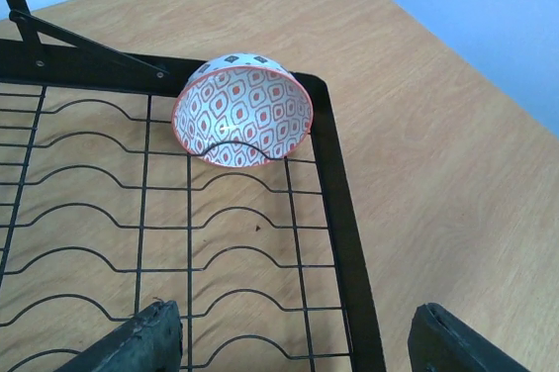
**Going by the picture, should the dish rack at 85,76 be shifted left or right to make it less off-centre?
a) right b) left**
a

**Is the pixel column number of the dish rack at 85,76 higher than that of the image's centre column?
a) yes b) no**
b

